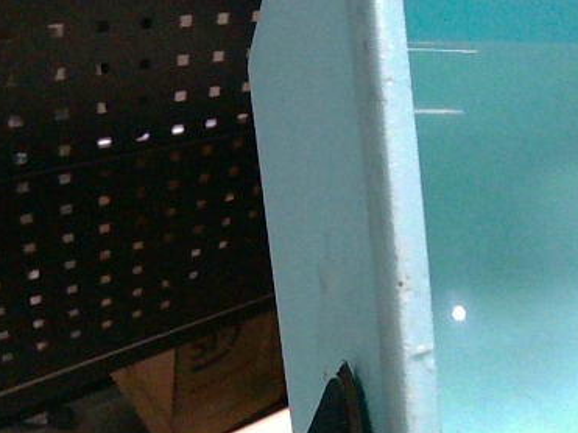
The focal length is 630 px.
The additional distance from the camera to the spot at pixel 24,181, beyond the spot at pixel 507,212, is 37.3 centimeters.
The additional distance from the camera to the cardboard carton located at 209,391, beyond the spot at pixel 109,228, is 89.7 centimeters.
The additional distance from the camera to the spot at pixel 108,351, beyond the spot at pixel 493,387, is 55.1 centimeters.
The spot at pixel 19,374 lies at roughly 65.9 centimeters from the camera.
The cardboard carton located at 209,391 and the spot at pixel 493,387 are 143.3 centimeters apart.
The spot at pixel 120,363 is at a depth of 72.1 centimeters.
